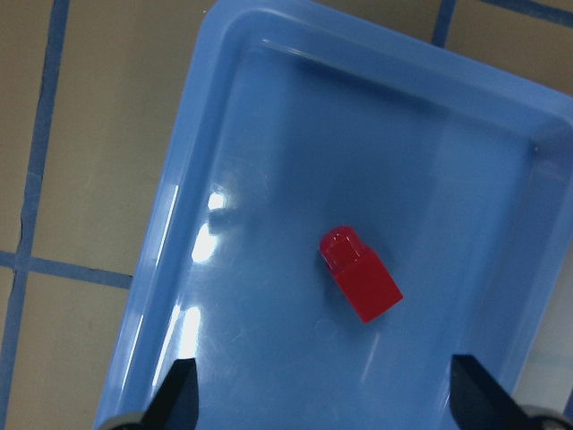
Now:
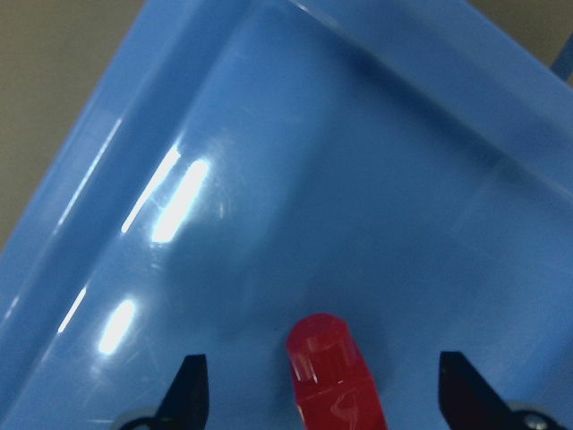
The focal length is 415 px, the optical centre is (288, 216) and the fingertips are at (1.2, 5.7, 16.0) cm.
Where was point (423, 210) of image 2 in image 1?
[381, 149]
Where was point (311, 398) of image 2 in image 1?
[341, 273]
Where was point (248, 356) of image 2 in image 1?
[298, 270]
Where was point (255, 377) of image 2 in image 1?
[306, 282]
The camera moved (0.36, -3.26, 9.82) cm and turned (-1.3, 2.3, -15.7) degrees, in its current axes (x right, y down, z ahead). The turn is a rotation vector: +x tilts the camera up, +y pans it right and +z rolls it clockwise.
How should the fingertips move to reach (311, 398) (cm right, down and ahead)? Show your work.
Same point in image 1: (341, 273)
Lens distortion: small
Corrected for the turn = (341, 273) rotated by (1.3, -2.3, 15.7) degrees = (308, 273)
Shift in y = 273 - 398 = -125 px
Pixels from centre = 273 - 216 = 57 px
Depth = (focal length · move down - pixels from centre · move ahead) / shift = (415 · (-3.26) - 57 · 9.82) / (-125) = (-1352.9 - 559.74) / (-125) = -1912.64 / (-125) = 15.3 cm
Right of the camera = (x - centre x) · depth / focal length = (311 - 288) · 15.3 / 415 = 0.8 cm
Down from the camera = (y - centre y) · depth / focal length = (398 - 216) · 15.3 / 415 = 6.7 cm
From the fingertips = (right, down, depth) - fingertips = (0.8, 6.7, 15.3) - (1.2, 5.7, 16.0) = (-0.4, 1.0, -0.7) cm
Between the fingers? yes
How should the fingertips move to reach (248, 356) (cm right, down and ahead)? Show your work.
Same point in image 1: (298, 270)
Lens distortion: small
Corrected for the turn = (298, 270) rotated by (1.3, -2.3, 15.7) degrees = (268, 259)
Shift in y = 259 - 356 = -97 px
Pixels from centre = 259 - 216 = 43 px
Depth = (focal length · move down - pixels from centre · move ahead) / shift = (415 · (-3.26) - 43 · 9.82) / (-97) = (-1352.9 - 422.26) / (-97) = -1775.16 / (-97) = 18.3 cm
Right of the camera = (x - centre x) · depth / focal length = (248 - 288) · 18.3 / 415 = -1.8 cm
Down from the camera = (y - centre y) · depth / focal length = (356 - 216) · 18.3 / 415 = 6.2 cm
From the fingertips = (right, down, depth) - fingertips = (-1.8, 6.2, 18.3) - (1.2, 5.7, 16.0) = (-3.0, 0.5, 2.3) cm
Between the fingers? no
